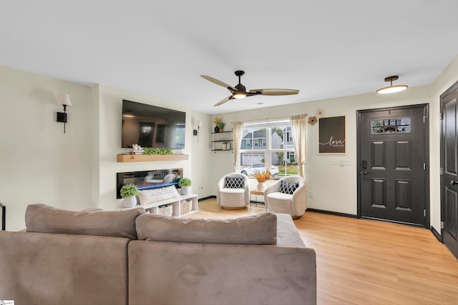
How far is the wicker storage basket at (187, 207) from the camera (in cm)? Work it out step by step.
Edge pixels: (186, 200), (186, 214)
Physical size ≈ 30.3 cm
Size in pixels = 214 − 200 = 14 px
Focal length ≈ 220 px
Distance = focal length × physical size / size in pixels = 220 × 30.3 / 14 = 476.1 cm
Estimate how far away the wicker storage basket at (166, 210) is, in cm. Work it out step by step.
Edge pixels: (158, 210), (172, 210)
Physical size ≈ 28.3 cm
Size in pixels = 172 − 158 = 14 px
Distance = focal length × physical size / size in pixels = 220 × 28.3 / 14 = 444.7 cm
